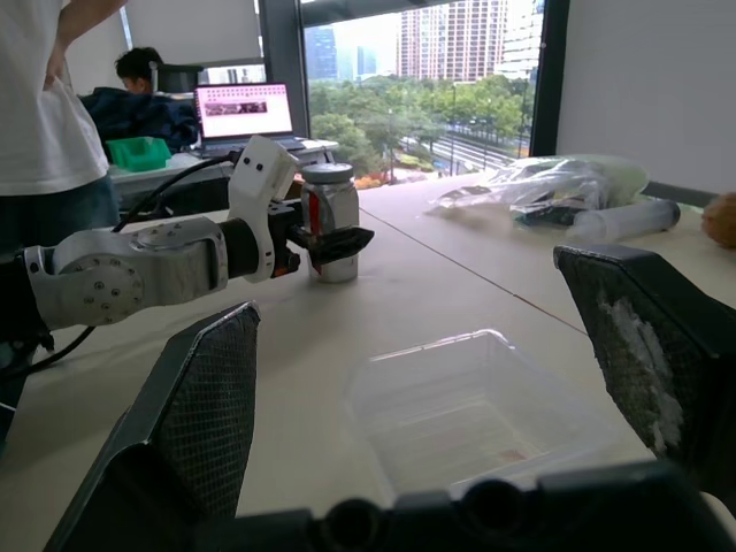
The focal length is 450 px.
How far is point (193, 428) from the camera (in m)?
0.069
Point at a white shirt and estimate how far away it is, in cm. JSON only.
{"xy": [52, 154], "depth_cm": 90.9}
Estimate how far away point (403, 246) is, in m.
0.543
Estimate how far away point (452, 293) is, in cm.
42.7
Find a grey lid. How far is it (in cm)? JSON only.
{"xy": [328, 173], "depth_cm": 43.1}
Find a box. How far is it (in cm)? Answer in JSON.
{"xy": [451, 413], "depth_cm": 27.7}
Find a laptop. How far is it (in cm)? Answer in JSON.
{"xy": [234, 112], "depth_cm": 160.3}
